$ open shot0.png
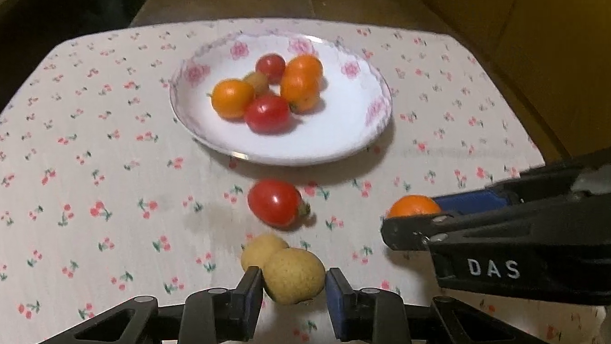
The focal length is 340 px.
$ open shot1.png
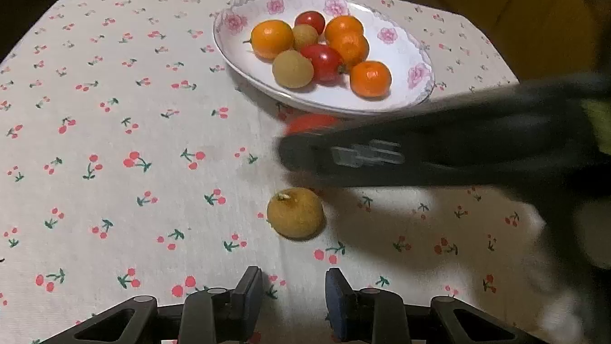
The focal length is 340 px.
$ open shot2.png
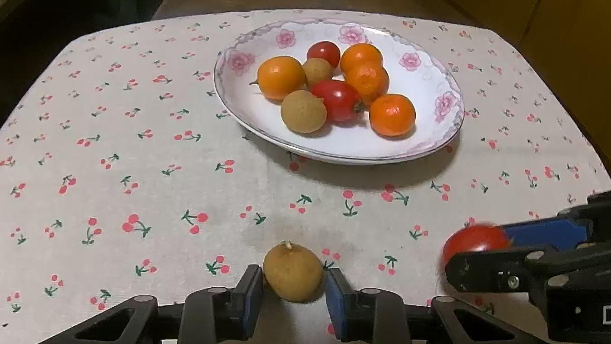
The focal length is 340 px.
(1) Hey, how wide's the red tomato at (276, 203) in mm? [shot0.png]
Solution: Looks like 37 millimeters.
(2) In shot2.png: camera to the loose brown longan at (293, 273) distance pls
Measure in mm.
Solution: 148 millimeters from the camera.
